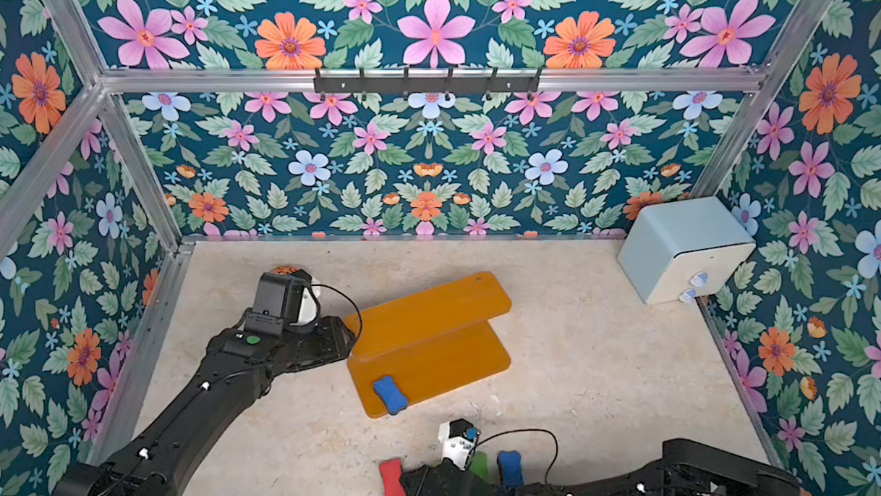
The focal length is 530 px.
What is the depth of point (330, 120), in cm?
103.9
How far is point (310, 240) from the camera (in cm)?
125.9
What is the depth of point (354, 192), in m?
1.175
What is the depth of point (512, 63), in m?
0.949
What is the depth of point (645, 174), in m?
1.135
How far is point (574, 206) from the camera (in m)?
1.204
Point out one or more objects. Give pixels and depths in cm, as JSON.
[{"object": "black hook rail", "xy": [362, 84], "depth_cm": 93.6}]
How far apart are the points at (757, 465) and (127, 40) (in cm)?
106.8
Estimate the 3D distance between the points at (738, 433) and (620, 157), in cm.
57.2
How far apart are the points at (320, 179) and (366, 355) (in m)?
0.457
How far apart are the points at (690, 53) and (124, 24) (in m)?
0.976
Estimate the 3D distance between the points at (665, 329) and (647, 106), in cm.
43.9
